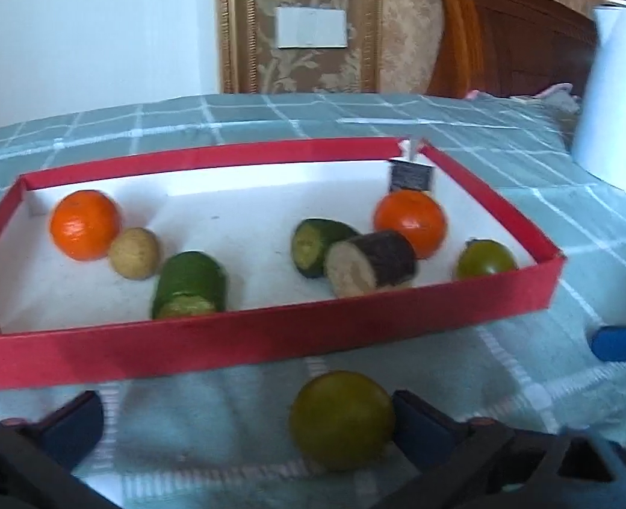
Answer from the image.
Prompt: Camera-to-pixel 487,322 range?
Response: 22.2 cm

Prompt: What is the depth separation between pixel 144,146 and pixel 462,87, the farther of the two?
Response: 65.5 cm

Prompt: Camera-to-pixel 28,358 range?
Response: 14.7 cm

